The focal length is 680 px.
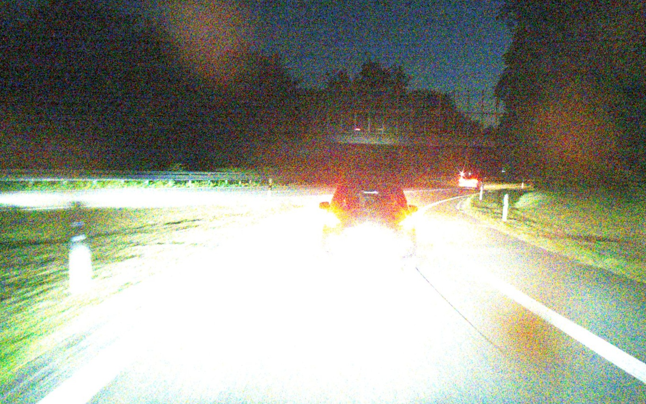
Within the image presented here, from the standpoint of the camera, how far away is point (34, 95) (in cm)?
5147

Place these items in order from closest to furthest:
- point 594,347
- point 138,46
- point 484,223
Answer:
point 594,347 → point 484,223 → point 138,46

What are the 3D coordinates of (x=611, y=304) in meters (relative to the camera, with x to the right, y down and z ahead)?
(3.96, 1.35, 9.26)

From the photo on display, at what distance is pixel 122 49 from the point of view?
62657mm

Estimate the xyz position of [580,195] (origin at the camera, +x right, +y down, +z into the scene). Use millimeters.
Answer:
(13492, -337, 35334)

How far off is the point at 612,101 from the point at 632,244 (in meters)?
6.67

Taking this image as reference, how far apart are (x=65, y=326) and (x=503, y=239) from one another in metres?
15.4

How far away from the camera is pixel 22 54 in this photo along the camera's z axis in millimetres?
50657

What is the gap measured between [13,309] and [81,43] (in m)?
51.8

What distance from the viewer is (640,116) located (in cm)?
2153

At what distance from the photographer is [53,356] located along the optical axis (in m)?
5.57

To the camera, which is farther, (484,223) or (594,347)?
(484,223)

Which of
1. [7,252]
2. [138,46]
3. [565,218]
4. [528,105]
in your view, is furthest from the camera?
[138,46]

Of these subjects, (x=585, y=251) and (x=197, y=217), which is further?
(x=197, y=217)

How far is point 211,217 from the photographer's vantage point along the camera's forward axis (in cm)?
2183

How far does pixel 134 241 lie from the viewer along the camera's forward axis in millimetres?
15300

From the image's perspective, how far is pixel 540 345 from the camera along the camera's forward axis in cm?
672

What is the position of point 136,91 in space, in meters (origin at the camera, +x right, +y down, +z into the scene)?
(-17.60, -10.02, 65.43)

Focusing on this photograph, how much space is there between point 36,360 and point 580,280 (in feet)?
30.3

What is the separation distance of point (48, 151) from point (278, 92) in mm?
28264

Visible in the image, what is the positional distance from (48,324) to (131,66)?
191ft

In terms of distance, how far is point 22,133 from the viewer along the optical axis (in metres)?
58.5

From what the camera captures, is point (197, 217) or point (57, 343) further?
point (197, 217)
